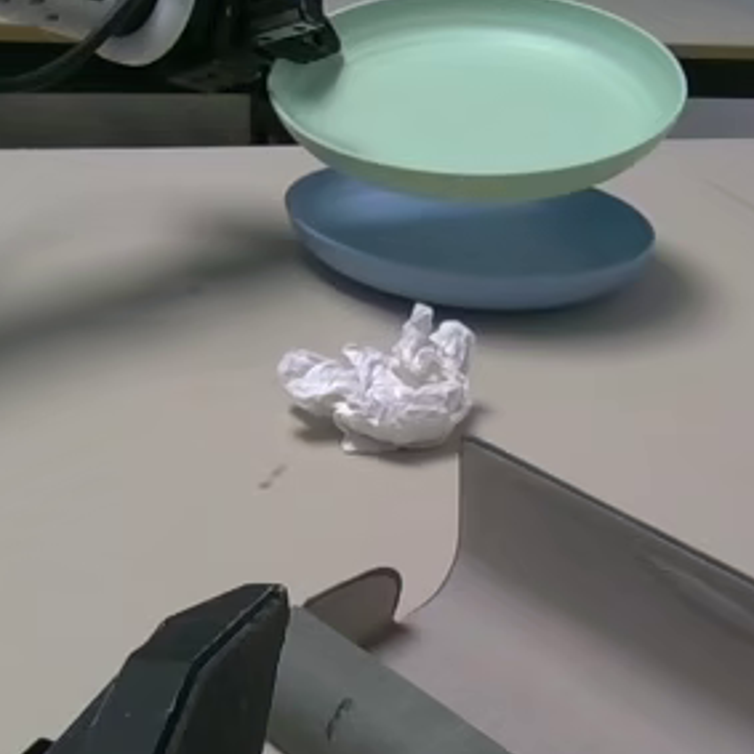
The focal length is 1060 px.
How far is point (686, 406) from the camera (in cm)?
44.4
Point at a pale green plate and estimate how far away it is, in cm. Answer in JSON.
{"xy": [486, 89], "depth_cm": 52.9}
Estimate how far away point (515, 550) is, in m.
0.301
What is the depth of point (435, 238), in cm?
55.9
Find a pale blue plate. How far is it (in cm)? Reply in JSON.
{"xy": [470, 243], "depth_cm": 55.7}
